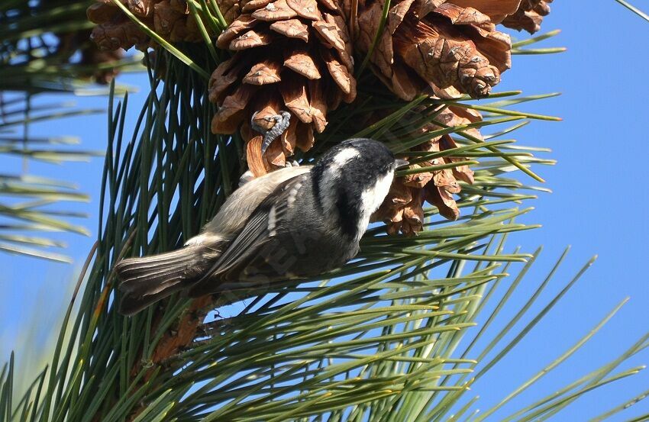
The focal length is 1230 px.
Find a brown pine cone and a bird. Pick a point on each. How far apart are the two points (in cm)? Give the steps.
Brown pine cone: at (428, 182), depth ≈ 39.1 cm
Bird: at (271, 230), depth ≈ 43.7 cm
Difference in the image plane ≈ 5.4 cm
Depth difference = 43.7 − 39.1 = 4.6 cm
Straight-line distance = √(difference in the image plane² + depth difference²) = √(5.4² + 4.6²) = 7.1 cm
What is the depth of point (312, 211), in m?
0.44
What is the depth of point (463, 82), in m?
0.35
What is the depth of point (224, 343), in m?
0.37
